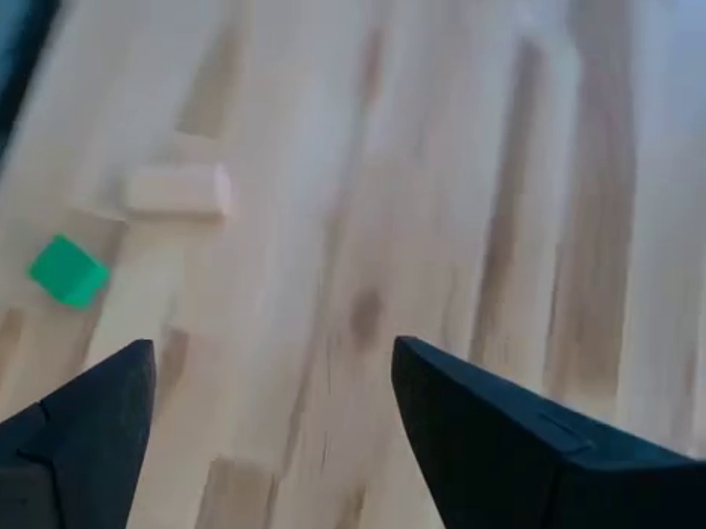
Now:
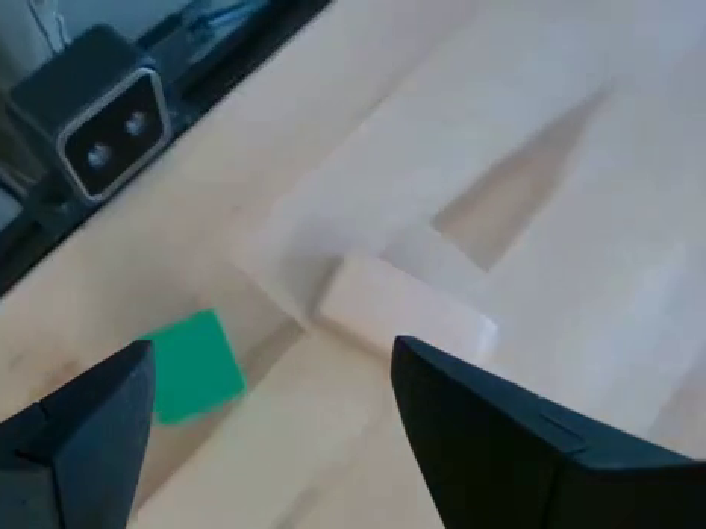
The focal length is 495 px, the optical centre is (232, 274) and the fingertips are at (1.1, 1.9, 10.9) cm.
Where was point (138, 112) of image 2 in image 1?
out of view
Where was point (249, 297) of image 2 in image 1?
[86, 220]
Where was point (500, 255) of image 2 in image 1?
[220, 125]
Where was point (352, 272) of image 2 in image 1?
[134, 178]
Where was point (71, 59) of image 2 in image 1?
out of view
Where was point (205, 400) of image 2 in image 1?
[84, 285]
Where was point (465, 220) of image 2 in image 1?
[193, 116]
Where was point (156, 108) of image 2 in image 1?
out of view
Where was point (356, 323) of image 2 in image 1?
[150, 204]
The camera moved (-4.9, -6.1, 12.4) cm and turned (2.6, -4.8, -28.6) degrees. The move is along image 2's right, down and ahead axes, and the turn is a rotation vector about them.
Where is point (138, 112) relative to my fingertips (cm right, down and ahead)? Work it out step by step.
In image 1: out of view, so can't triangulate
Depth by eye ~ 17.5 cm
Right of the camera = (x - centre x) * depth / focal length = (138 - 232) * 17.5 / 495 = -3.3 cm
Down from the camera = (y - centre y) * depth / focal length = (112 - 274) * 17.5 / 495 = -5.7 cm
Offset = (right, down, depth) - fingertips = (-3.3, -5.7, 17.5) - (1.1, 1.9, 10.9) = (-4.4, -7.6, 6.6) cm
Is that point where the fingertips would close? no
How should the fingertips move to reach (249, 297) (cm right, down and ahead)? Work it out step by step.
In image 1: (86, 220)
Lens distortion: small
Without the rotation = (86, 220) rotated by (-2.6, 4.8, 28.6) degrees = (166, 191)
Shift in y = 191 - 297 = -106 px
Pixels from centre = 191 - 274 = -83 px
Depth = (focal length * move down - pixels from centre * move ahead) / shift = (495 * (-6.1) - (-83) * 12.4) / (-106) = (-3019.5 - (-1029.2)) / (-106) = -1990.3 / (-106) = 18.8 cm
Right of the camera = (x - centre x) * depth / focal length = (249 - 232) * 18.8 / 495 = 0.6 cm
Down from the camera = (y - centre y) * depth / focal length = (297 - 274) * 18.8 / 495 = 0.9 cm
Offset = (right, down, depth) - fingertips = (0.6, 0.9, 18.8) - (1.1, 1.9, 10.9) = (-0.5, -1.0, 7.9) cm
Is that point where the fingertips would close? no
